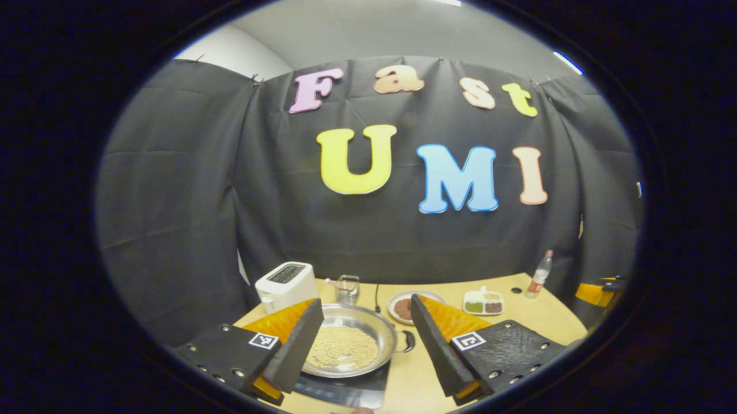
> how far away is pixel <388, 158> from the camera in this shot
Close to 71.5 centimeters.
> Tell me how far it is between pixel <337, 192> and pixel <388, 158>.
About 26.2 centimeters, straight-line.
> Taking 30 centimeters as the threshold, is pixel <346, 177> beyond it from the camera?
Yes.
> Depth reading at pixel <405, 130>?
Looks like 69.8 centimeters.
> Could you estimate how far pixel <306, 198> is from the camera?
It's 78.7 centimeters away.
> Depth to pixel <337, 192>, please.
Roughly 76.0 centimeters from the viewpoint.
